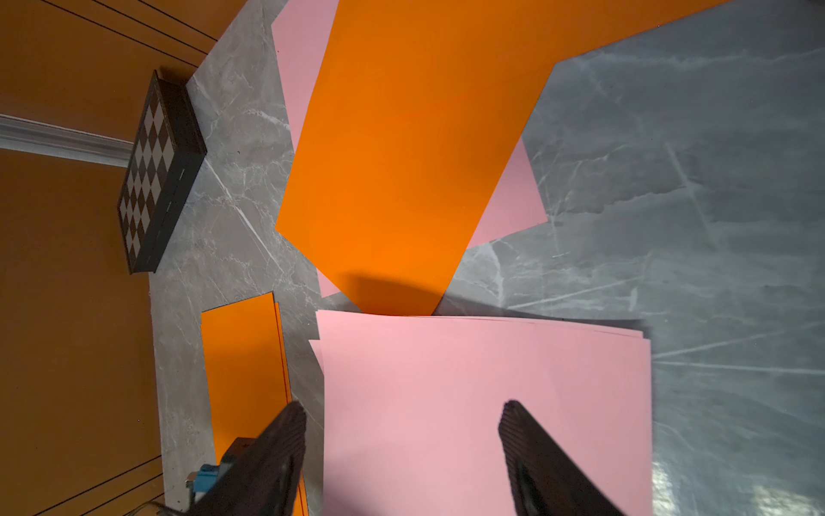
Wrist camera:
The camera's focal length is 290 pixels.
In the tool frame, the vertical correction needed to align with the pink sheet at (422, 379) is 90 mm down.
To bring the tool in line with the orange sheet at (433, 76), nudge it right.
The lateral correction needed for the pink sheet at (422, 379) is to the right.
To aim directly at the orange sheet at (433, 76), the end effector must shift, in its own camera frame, up.
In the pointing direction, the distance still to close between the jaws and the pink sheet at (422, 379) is 94 mm.
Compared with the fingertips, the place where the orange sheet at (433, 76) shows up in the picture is higher.
